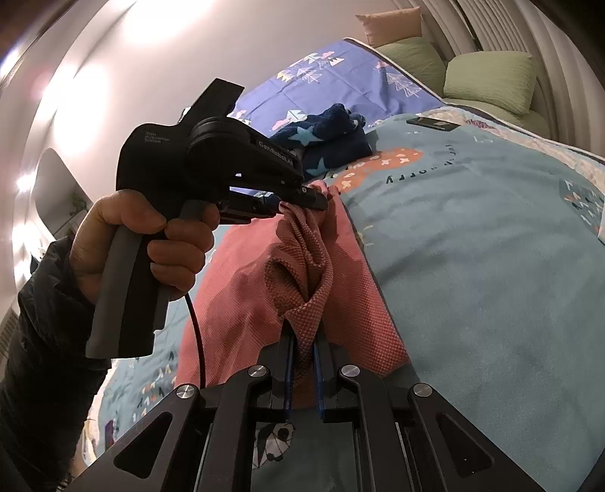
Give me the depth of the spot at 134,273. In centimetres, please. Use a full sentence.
The image puts the spot at 134,273 at a depth of 9.9 centimetres.
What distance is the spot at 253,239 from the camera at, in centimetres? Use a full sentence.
The distance from the camera to the spot at 253,239 is 26.2 centimetres.
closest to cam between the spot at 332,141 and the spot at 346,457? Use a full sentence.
Between the spot at 332,141 and the spot at 346,457, the one that comes first in depth is the spot at 346,457.
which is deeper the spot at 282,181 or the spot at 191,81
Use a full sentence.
When the spot at 282,181 and the spot at 191,81 are compared by camera distance, the farther is the spot at 191,81.
